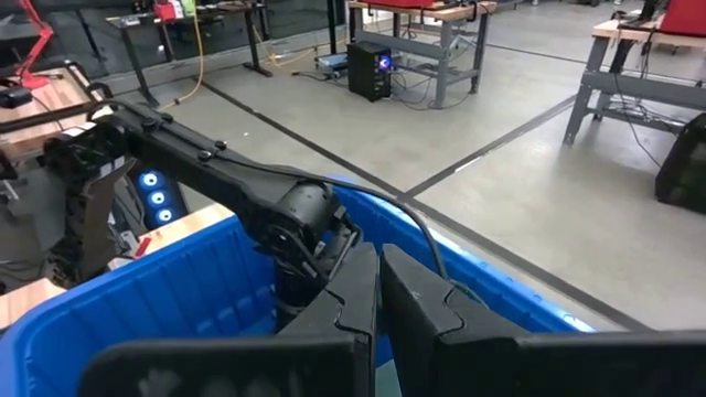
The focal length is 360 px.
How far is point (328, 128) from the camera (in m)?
3.28
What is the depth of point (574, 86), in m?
3.73
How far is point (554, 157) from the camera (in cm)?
263.0
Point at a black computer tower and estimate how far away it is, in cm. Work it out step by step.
Position in the image: (368, 55)
Endpoints: (369, 42), (369, 99)
Size in the image = 99 - 42 = 57 px
Physical size ≈ 55.9 cm
Distance = focal length · physical size / size in the image = 360 · 55.9 / 57 = 353.1 cm
